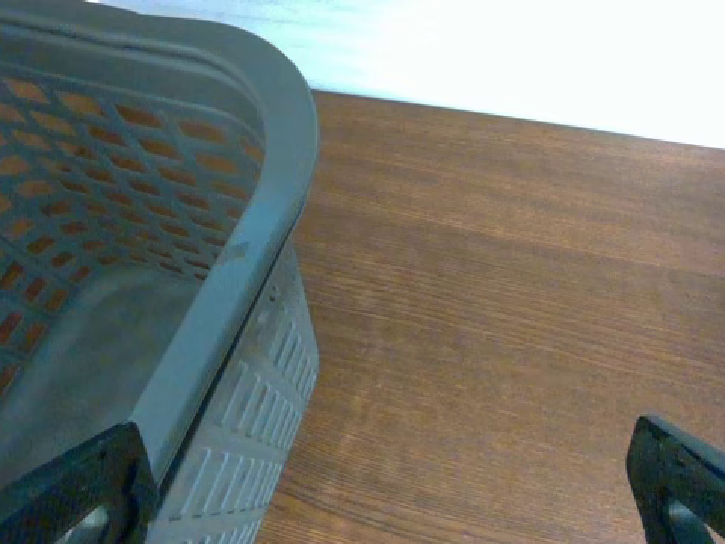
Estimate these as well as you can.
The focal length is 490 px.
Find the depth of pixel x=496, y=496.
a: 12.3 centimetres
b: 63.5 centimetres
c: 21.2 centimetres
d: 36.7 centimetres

d

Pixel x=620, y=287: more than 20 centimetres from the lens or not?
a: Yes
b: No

a

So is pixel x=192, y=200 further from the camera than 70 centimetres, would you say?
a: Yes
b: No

b

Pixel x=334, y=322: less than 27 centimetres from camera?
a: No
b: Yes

a

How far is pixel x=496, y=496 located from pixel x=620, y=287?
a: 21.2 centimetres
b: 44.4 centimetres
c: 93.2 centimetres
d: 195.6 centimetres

a

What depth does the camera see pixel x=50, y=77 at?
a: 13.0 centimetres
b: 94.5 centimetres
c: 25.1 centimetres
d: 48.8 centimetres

c

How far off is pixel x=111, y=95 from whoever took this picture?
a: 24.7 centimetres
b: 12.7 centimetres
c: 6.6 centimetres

a

